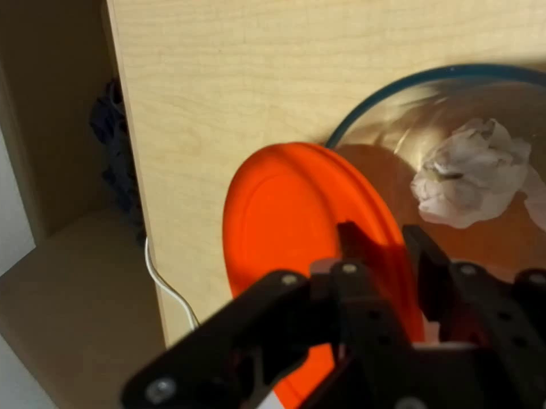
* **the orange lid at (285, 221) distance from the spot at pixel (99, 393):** 646 millimeters
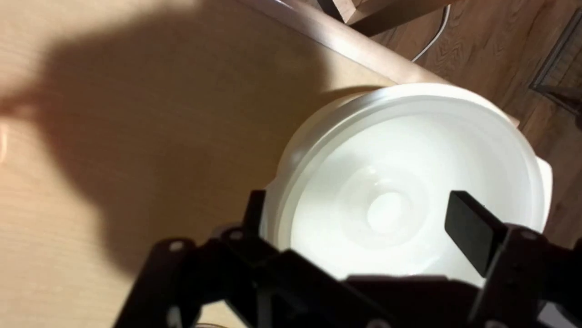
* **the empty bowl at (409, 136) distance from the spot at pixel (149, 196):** 230 millimeters
